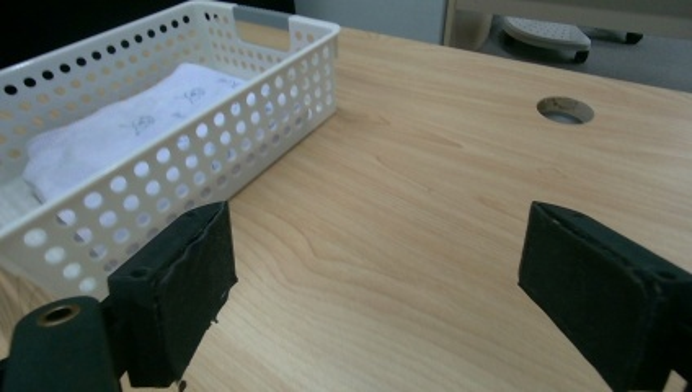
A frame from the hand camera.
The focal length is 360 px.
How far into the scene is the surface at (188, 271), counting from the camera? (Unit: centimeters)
7.1 cm.

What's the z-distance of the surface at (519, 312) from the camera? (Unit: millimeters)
200 mm.

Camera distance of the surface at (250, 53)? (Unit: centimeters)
38.3 cm.

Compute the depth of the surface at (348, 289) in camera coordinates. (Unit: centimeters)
21.8 cm.

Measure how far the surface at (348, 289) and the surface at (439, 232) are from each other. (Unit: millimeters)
76 mm.

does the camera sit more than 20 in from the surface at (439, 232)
No.

